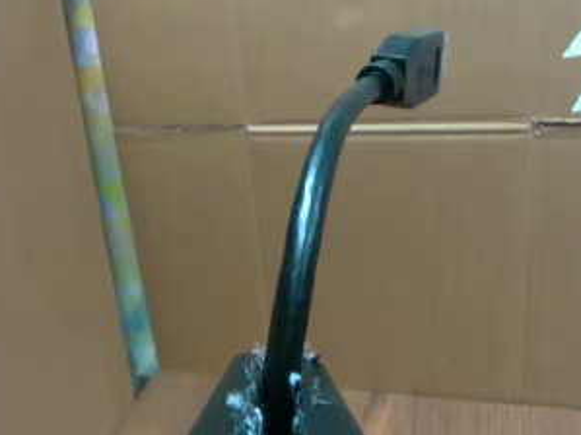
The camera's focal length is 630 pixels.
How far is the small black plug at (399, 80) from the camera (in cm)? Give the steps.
True span ≈ 1.8 cm
Edge pixels: (396, 106), (406, 33)
Span in the image = √((406 - 396)² + (106 - 33)²) = 74 px
Depth = focal length × true span / span in the image = 630 × 1.8 / 74 = 15.3 cm
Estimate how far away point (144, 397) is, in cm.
105.0
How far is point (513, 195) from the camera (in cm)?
84.5
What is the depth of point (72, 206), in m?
0.872
